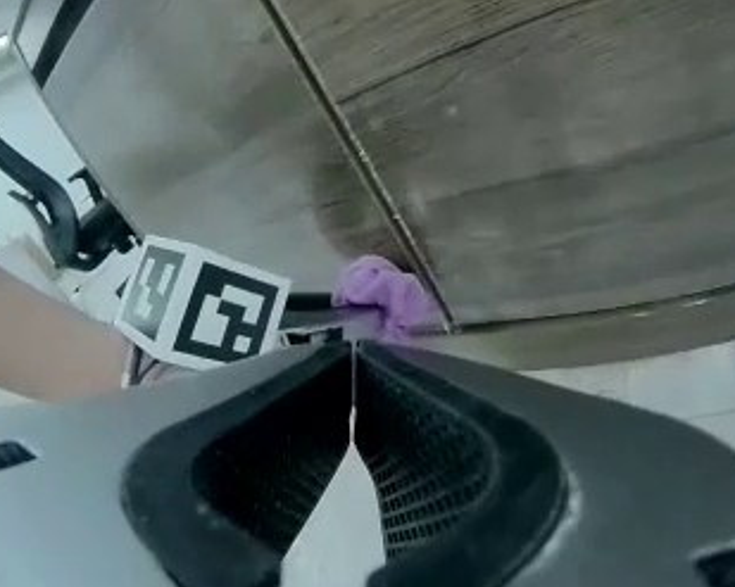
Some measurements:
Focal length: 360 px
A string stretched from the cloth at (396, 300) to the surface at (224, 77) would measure 22.9 centimeters.
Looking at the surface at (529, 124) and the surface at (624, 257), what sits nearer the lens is the surface at (529, 124).
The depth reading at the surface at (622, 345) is 32.2 centimeters.
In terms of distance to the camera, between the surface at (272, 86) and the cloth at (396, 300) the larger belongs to the cloth at (396, 300).
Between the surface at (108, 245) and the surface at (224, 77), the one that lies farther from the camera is the surface at (108, 245).
